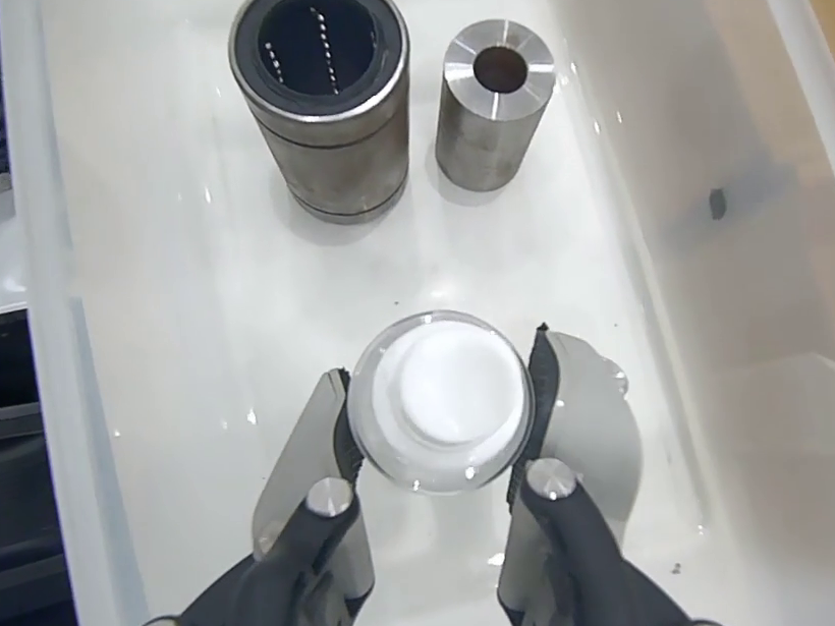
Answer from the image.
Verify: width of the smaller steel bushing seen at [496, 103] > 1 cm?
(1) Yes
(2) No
1
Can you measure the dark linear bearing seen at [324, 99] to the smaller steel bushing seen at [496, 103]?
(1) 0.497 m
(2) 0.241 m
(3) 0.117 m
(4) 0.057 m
4
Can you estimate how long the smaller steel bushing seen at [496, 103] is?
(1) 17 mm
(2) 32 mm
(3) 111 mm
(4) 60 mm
4
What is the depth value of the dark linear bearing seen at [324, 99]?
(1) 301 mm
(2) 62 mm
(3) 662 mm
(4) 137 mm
4
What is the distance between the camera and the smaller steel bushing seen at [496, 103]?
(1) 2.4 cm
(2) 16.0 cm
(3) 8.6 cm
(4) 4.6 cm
2
